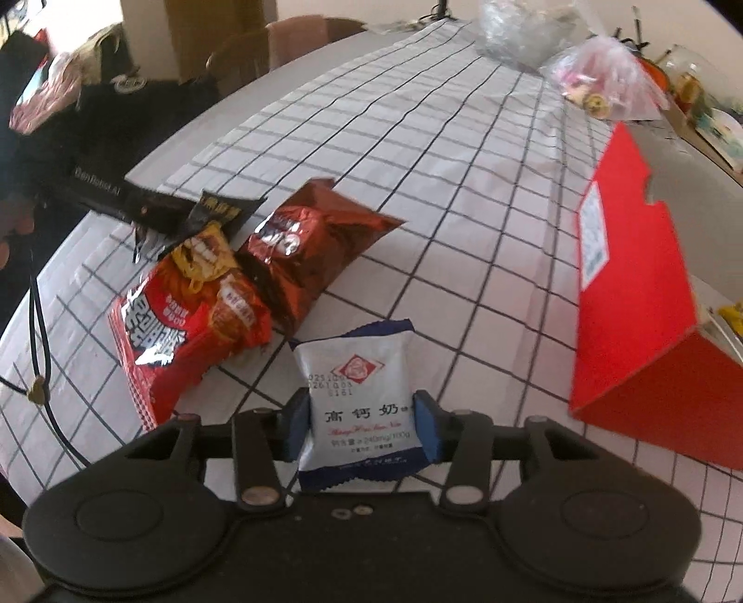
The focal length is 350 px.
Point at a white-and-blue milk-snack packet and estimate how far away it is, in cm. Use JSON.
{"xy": [362, 421], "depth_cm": 13.5}
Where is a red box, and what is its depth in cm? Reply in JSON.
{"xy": [654, 377], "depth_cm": 11.5}
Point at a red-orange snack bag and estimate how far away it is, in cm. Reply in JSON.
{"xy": [194, 311], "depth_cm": 16.8}
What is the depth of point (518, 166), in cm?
30.5
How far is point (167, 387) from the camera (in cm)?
15.9
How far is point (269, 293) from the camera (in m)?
0.18
